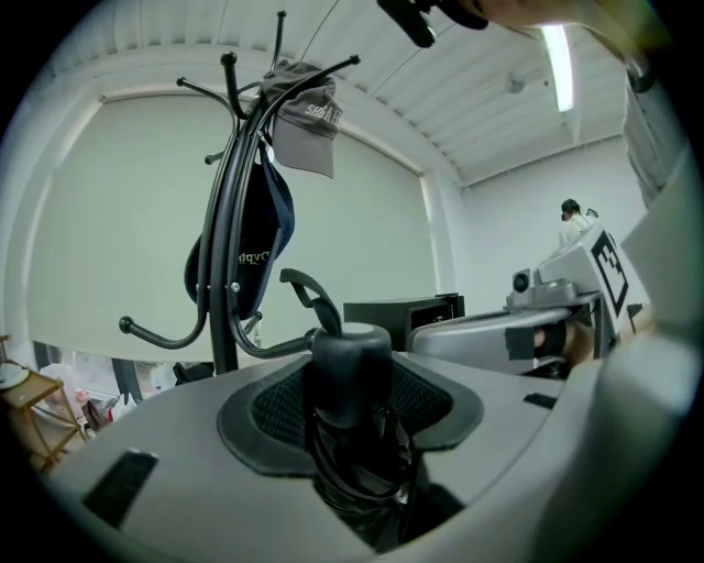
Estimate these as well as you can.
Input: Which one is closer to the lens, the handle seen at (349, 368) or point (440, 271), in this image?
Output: The handle seen at (349, 368)
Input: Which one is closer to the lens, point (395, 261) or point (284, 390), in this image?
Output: Point (284, 390)
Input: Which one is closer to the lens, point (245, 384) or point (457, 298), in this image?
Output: Point (245, 384)
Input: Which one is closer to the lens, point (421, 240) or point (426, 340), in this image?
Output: Point (426, 340)
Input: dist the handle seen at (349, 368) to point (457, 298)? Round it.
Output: 74 centimetres
